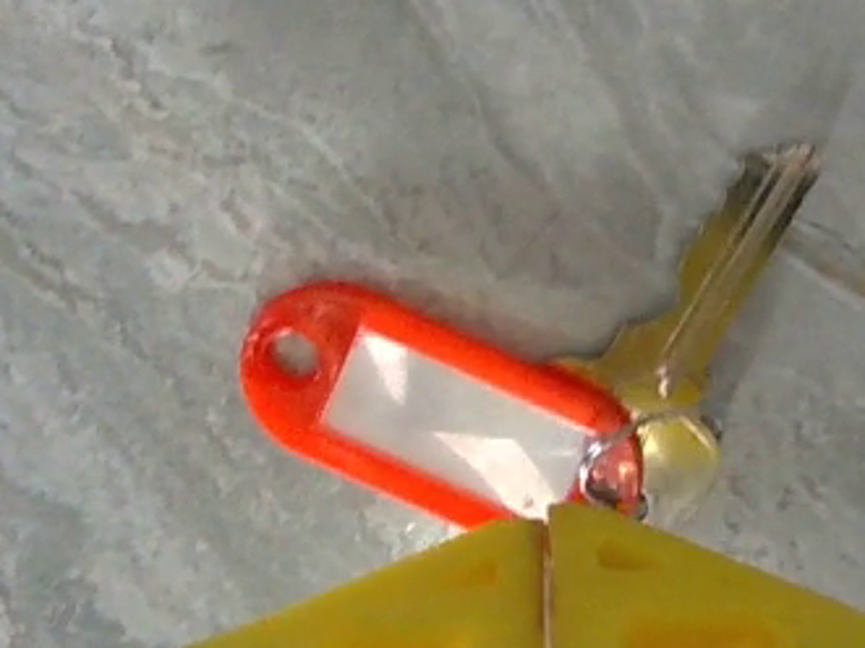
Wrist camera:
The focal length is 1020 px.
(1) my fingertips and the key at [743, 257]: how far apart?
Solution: roughly 4.0 cm
